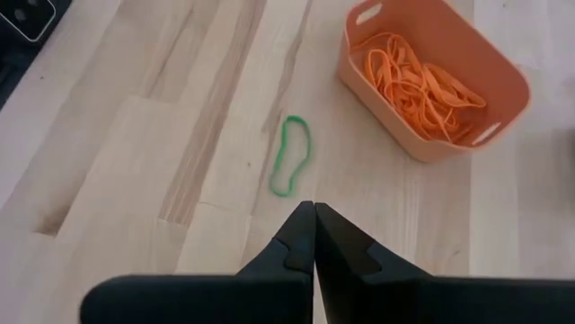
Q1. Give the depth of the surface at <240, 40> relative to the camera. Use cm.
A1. about 29.3 cm

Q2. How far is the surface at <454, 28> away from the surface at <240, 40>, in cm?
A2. about 19.7 cm

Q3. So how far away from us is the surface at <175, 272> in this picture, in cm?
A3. about 21.9 cm

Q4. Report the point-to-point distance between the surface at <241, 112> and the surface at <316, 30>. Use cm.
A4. about 12.6 cm

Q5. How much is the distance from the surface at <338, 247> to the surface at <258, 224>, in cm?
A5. about 16.8 cm

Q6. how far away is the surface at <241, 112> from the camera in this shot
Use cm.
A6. about 26.8 cm

